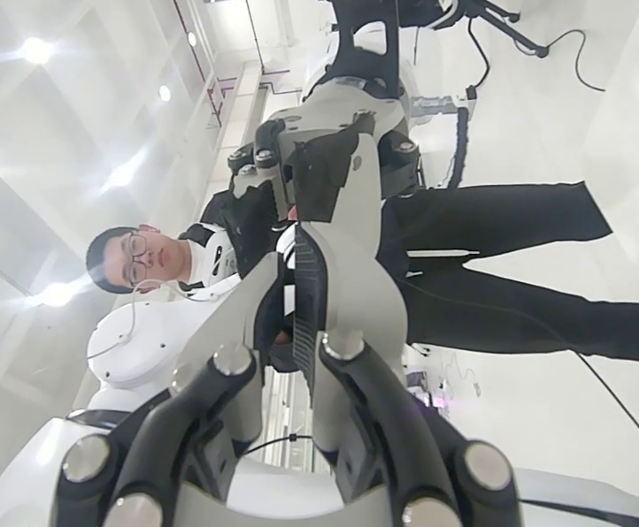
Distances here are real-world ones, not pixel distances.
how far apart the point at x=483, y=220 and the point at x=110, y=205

The estimated distance from the point at x=110, y=205 to the point at x=483, y=220 is 4.64 m.

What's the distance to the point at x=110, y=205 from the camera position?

Measured from the camera, the point at x=110, y=205 is 4.49 m away.

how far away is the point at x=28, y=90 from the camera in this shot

Relative to the camera, the point at x=28, y=90 sits at a depth of 3.61 m.

